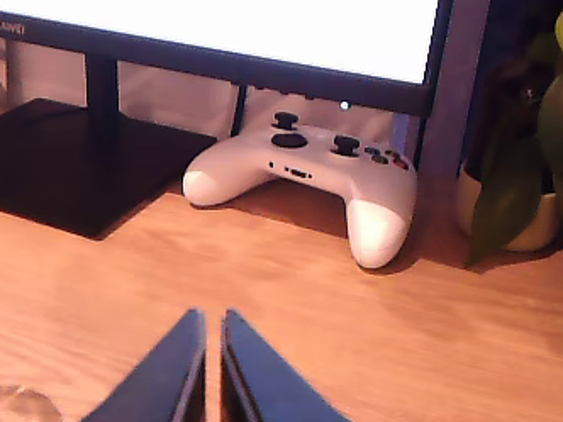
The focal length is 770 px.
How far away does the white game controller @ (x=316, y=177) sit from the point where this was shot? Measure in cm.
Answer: 49.4 cm, roughly.
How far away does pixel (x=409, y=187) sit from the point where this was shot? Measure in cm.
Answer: 49.2 cm, roughly.
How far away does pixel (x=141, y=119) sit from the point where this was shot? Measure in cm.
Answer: 66.2 cm, roughly.
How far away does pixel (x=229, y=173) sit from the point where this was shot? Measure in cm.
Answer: 51.5 cm, roughly.
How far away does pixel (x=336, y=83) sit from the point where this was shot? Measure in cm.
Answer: 40.7 cm, roughly.
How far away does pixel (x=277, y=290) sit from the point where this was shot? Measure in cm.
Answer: 44.3 cm, roughly.
